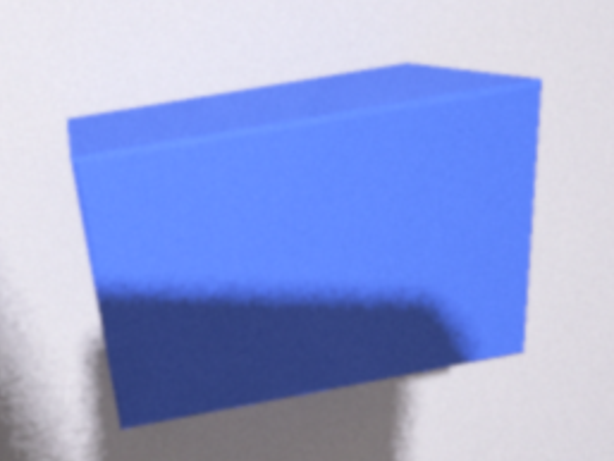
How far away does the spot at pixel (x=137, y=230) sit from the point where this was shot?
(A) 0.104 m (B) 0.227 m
(A)
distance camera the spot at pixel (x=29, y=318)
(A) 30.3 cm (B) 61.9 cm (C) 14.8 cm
(C)
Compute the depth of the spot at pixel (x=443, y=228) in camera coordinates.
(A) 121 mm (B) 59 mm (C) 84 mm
(A)
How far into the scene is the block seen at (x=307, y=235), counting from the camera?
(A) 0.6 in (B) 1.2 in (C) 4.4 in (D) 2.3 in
(C)
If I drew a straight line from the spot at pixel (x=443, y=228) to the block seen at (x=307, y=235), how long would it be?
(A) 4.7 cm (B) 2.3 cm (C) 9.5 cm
(B)
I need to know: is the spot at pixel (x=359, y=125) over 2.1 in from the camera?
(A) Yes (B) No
(A)
